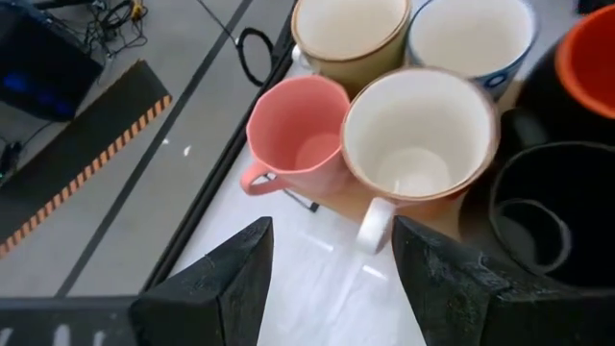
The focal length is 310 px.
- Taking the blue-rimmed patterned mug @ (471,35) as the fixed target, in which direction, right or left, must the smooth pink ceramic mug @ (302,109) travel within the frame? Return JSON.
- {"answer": "right"}
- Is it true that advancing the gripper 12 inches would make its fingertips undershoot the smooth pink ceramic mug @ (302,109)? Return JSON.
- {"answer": false}
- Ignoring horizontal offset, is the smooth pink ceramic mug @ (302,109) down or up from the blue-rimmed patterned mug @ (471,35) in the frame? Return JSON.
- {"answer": "down"}
